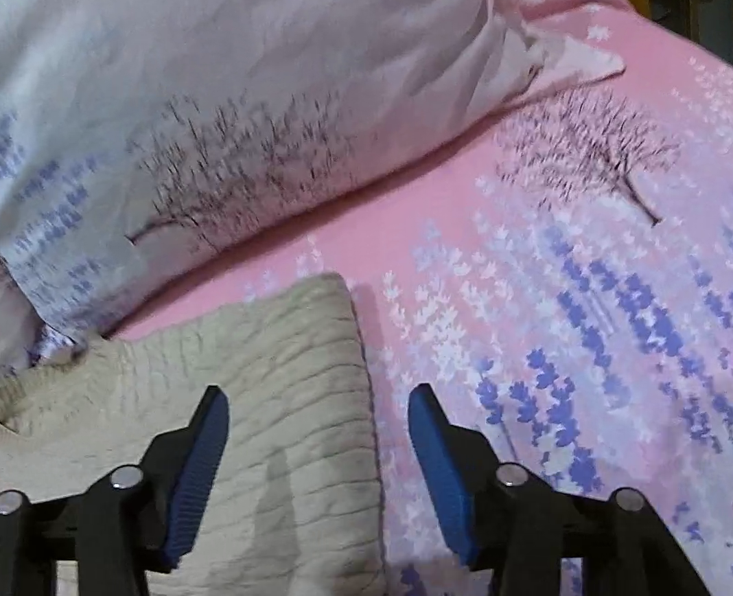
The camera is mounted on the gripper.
Input: Which of the bed at pixel (560, 228) or the point at (36, 382) is the shorter distance from the camera?
Output: the bed at pixel (560, 228)
Input: Which of the point at (434, 121) or the pillows at pixel (198, 49) is the shorter distance from the camera?
Output: the pillows at pixel (198, 49)
Input: Which of the point at (536, 139) or the point at (653, 341) is the shorter distance from the camera?
Output: the point at (653, 341)
Input: Which of the point at (246, 374) or the point at (74, 378) is the shorter distance from the camera?
Output: the point at (246, 374)
